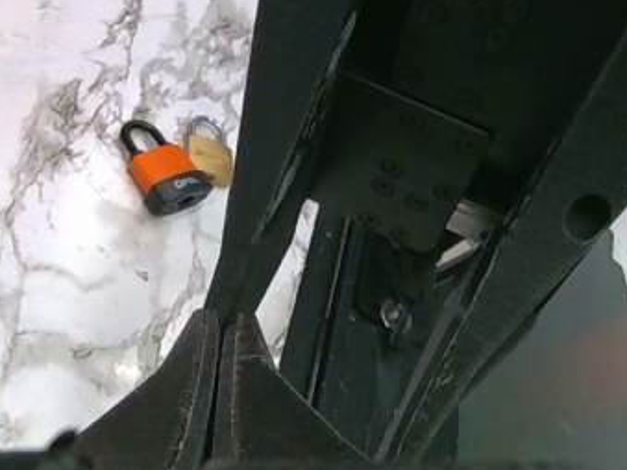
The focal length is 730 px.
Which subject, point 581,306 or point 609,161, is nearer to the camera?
point 609,161

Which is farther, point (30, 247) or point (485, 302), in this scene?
point (30, 247)

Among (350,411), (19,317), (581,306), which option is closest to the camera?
(19,317)

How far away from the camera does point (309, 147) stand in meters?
0.170

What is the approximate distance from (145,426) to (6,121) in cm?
41.1

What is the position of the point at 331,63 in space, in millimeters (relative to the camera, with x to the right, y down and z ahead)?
(4, -36, 154)

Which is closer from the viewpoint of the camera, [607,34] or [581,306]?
[607,34]

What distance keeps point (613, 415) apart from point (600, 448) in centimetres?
5.0

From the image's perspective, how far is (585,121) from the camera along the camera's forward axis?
13.9 centimetres

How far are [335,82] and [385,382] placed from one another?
39.8 centimetres

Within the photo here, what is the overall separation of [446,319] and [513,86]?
0.173ft

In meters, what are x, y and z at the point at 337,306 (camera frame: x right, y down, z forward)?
(0.017, 0.053, 0.544)

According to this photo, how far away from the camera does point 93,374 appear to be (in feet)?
1.315

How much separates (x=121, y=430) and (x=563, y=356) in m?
0.656

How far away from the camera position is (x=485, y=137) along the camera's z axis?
0.560ft

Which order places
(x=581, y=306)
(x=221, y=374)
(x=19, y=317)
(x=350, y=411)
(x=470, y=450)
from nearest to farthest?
(x=221, y=374)
(x=19, y=317)
(x=350, y=411)
(x=470, y=450)
(x=581, y=306)

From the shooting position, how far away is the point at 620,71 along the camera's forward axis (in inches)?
5.23

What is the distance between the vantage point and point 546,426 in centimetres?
62.0

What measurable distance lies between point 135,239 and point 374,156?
11.97 inches

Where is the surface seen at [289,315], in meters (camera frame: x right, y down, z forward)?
(-0.018, 0.057, 0.513)

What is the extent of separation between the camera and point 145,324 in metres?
0.437

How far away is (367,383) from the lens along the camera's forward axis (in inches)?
20.63

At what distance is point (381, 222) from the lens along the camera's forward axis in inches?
8.12
